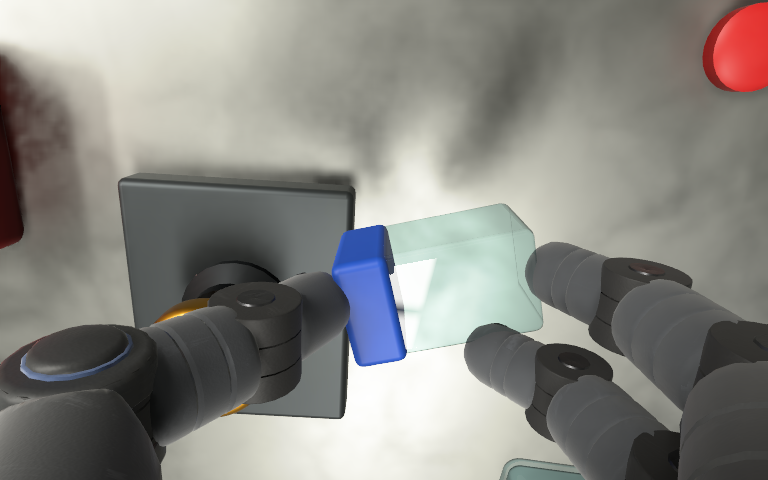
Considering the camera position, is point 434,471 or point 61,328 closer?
point 61,328

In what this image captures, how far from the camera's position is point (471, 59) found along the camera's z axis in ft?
0.755

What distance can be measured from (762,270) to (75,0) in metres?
0.396

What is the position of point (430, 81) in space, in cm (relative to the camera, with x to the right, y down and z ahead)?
(2.4, -8.1, 23.4)

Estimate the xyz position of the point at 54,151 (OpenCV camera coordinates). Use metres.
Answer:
(-0.177, -0.048, 0.246)

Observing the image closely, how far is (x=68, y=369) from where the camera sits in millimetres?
81

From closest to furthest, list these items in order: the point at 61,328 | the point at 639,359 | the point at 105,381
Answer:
the point at 105,381
the point at 639,359
the point at 61,328

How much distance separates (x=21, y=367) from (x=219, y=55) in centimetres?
18.9

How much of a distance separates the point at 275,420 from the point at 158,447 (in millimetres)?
218

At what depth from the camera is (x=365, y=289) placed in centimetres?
14.2

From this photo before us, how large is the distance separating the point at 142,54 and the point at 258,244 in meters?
0.111

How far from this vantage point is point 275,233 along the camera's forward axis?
23.6cm

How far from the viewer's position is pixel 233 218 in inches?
9.21

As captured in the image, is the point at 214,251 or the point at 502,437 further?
the point at 502,437

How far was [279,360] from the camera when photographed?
117mm

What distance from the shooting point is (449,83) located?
0.234 metres

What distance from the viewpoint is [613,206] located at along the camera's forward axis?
25.4 cm

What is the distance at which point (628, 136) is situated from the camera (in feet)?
0.793

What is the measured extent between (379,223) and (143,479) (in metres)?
0.196

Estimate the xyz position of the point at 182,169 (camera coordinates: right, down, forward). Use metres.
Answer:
(-0.109, -0.038, 0.248)

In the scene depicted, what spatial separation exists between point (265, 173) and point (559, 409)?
18.7cm

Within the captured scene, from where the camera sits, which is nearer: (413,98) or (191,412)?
(191,412)

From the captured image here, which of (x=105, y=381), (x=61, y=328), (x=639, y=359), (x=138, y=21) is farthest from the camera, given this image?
(x=61, y=328)
